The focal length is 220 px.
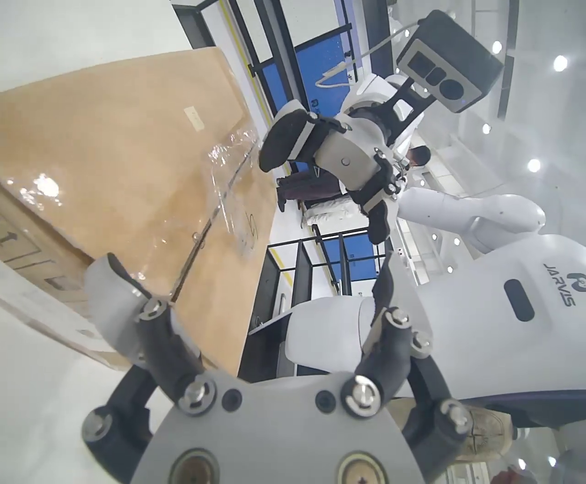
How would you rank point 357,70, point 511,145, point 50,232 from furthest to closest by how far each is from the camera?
point 511,145 > point 357,70 > point 50,232

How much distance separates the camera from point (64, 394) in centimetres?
19.7

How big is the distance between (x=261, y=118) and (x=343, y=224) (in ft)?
6.41

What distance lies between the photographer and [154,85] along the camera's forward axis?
152 millimetres

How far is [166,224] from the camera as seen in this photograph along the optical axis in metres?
0.14

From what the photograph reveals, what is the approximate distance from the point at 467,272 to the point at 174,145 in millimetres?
504

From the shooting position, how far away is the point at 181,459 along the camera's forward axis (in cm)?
4.6

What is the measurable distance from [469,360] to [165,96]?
0.51 metres

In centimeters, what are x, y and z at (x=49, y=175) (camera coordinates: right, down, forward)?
(-9.9, -3.0, 8.7)

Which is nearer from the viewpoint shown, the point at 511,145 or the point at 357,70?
the point at 357,70

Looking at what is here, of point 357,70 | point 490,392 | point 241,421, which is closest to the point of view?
point 241,421

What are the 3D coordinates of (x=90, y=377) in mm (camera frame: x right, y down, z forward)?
(-205, 143, 221)

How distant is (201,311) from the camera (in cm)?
16.3

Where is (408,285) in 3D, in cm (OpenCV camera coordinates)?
(6.0, 1.9, 10.1)

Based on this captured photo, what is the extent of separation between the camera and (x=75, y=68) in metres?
0.24

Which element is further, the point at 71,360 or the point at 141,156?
the point at 71,360

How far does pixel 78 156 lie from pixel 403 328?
0.527 ft

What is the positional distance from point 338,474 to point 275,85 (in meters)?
3.22

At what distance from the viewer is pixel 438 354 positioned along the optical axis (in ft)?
1.19

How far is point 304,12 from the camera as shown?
2054mm

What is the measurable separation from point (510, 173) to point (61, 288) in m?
5.57

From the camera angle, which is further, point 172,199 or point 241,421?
point 172,199

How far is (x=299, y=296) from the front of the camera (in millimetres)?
1621
